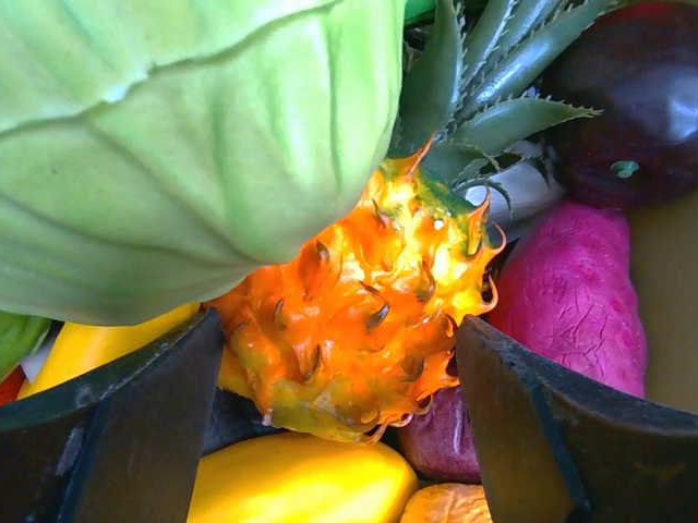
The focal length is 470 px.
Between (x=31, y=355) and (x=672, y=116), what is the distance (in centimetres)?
20.9

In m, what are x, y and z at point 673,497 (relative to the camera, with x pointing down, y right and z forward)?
(0.027, 0.037, 0.053)

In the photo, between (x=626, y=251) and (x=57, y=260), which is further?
(x=626, y=251)

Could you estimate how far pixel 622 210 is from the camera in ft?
0.569

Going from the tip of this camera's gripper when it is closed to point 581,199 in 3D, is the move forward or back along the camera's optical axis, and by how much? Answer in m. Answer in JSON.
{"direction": "forward", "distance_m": 0.020}

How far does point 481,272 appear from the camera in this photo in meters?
0.152

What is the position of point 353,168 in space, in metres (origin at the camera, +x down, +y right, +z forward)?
(-0.015, 0.001, 0.076)

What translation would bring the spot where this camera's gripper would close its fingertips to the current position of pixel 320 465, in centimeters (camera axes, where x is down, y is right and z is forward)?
(4.9, -0.6, 0.9)

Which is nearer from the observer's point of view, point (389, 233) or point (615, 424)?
point (615, 424)

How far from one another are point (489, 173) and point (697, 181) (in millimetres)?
65

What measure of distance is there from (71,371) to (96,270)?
0.080 meters

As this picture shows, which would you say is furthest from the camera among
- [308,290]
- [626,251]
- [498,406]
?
[626,251]

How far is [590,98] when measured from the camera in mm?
145

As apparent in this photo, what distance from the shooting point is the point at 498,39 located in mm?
147

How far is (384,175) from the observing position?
0.442ft

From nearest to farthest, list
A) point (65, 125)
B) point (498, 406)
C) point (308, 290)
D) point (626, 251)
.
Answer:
point (65, 125)
point (498, 406)
point (308, 290)
point (626, 251)

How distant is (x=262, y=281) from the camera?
0.133 metres

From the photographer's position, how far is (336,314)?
130mm

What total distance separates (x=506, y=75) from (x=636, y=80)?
0.120ft

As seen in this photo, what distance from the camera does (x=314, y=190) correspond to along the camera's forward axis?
2.81 inches

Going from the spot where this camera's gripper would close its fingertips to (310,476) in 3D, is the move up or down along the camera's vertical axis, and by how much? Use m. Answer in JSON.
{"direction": "down", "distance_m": 0.052}

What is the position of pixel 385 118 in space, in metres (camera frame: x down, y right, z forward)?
(-0.024, 0.006, 0.079)

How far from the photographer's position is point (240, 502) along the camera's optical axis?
144 mm

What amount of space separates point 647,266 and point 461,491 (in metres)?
0.109

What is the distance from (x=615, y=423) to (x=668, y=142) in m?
0.111

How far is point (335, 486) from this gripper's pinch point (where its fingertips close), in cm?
5.7

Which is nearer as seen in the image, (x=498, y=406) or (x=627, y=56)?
(x=498, y=406)
